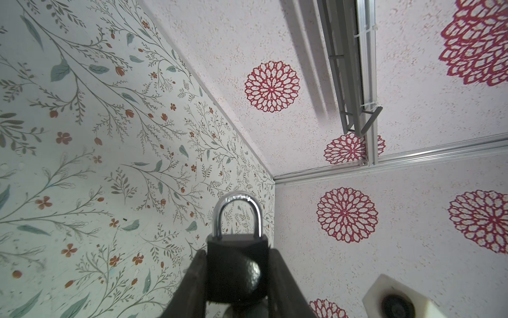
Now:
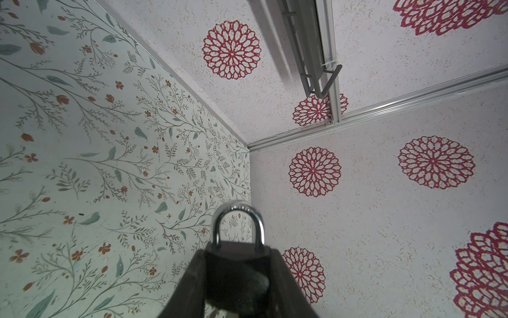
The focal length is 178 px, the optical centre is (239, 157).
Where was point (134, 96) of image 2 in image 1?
[183, 118]
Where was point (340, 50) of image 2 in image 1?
[381, 93]
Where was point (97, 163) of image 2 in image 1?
[146, 173]
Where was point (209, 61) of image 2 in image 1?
[249, 94]
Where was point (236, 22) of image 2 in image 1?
[280, 62]
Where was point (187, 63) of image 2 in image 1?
[229, 95]
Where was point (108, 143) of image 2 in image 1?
[157, 156]
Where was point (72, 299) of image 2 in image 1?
[101, 307]
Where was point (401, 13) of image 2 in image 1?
[447, 62]
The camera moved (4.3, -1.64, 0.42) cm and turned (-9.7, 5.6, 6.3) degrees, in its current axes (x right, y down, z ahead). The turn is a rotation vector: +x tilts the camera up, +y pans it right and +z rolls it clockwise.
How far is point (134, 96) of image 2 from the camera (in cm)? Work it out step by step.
In image 1: (183, 118)
Lens distortion: small
With the camera's turn undone = (183, 118) rotated by (9.7, -5.6, -6.3) degrees = (154, 91)
Disparity in x = 154 − 134 = 20 px
Pixels from centre = 154 − 239 = -85 px
Depth = (focal length × move right − pixels from centre × move ahead) / disparity = (178 × 4.3 − (-85) × 0.42) / 20 = (765.4 − (-35.7)) / 20 = 801.1 / 20 = 40.1 cm
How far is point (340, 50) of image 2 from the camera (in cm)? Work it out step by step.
In image 1: (381, 93)
Lens distortion: small, but non-square pixels can throw off triangulation
Depth ≈ 50.2 cm
